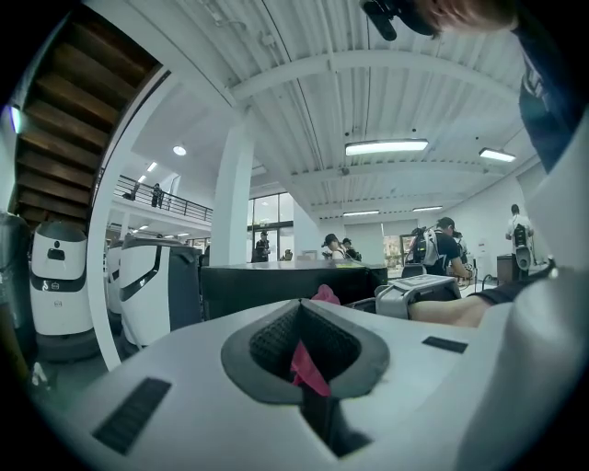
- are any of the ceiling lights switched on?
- yes, several of the ceiling lights are glowing.
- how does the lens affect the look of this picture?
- strong fisheye curve with dark corners
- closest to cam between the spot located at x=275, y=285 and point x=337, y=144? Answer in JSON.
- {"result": "spot located at x=275, y=285"}
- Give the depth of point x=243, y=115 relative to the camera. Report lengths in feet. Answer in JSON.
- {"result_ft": 4.1}
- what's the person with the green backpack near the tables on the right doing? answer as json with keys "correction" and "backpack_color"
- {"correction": "the backpack isn't green, it's a pale grey or white; the person wearing it seems to be leaning over a table", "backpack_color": "pale grey or white"}
